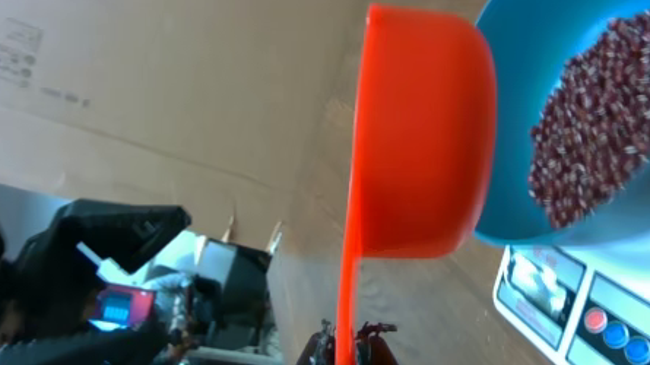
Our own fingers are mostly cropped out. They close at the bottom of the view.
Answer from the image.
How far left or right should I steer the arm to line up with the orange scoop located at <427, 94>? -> Close to 1.4 cm right.
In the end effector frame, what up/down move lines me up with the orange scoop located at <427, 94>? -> A correction of 4.7 cm up.
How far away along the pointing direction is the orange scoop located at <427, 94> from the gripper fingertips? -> 2.6 cm or so.
